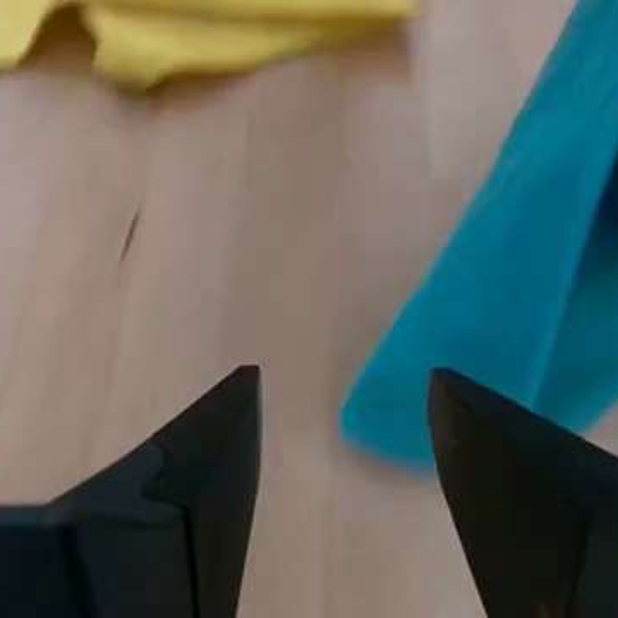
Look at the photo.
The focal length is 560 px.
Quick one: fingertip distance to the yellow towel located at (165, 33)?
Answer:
Approximately 266 millimeters.
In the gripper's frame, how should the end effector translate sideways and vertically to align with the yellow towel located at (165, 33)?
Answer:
Left 74 millimeters, then up 91 millimeters.
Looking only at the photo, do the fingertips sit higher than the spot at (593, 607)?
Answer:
Yes.
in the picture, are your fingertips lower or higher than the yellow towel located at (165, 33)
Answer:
Lower.
